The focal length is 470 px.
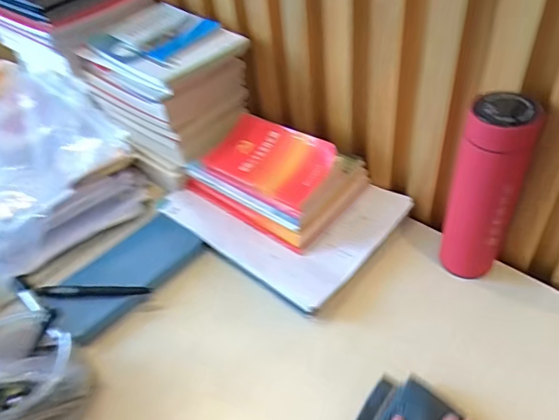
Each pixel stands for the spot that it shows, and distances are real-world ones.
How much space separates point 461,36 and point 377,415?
381 millimetres

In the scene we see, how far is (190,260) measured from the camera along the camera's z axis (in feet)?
2.08

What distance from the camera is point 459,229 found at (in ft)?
1.79

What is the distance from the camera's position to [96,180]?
2.303 ft

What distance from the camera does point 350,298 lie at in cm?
58.4

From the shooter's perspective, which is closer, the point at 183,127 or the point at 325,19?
the point at 325,19

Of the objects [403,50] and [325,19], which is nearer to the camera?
[403,50]

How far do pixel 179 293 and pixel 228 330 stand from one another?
0.09m

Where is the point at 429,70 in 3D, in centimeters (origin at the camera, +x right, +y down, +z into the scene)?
(16.4, -15.2, 51.9)

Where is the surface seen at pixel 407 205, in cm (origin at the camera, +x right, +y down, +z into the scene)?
(17.1, -0.7, 63.2)

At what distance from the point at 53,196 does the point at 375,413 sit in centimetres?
52.2

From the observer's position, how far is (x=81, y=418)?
0.51m

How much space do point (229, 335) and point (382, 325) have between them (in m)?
0.18

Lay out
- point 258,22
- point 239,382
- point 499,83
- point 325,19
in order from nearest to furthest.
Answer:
point 499,83, point 239,382, point 325,19, point 258,22

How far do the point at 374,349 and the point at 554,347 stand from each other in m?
0.18

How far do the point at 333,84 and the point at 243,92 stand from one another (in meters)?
0.17

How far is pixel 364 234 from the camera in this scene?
61.6 cm

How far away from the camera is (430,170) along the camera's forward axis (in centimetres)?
59.8

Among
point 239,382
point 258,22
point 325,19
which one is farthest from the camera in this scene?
point 258,22

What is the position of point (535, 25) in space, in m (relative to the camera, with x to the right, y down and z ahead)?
(0.230, -0.165, 0.426)

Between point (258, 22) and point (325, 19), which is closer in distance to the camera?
point (325, 19)

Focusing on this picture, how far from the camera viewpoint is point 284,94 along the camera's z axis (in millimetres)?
705

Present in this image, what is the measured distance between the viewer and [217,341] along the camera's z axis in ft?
1.83
